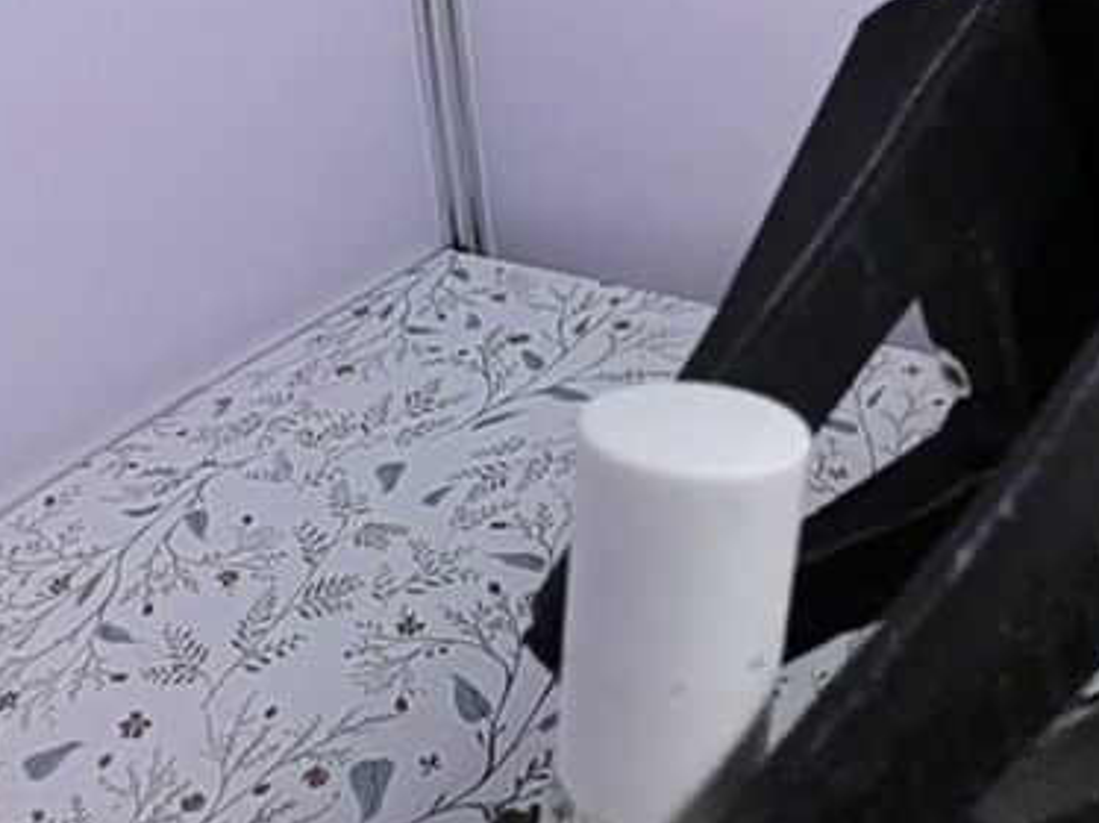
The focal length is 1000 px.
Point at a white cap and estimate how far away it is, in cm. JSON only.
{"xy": [692, 471], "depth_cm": 5.9}
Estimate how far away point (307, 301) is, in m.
0.775
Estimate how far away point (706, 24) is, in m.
0.709
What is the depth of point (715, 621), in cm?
6.2
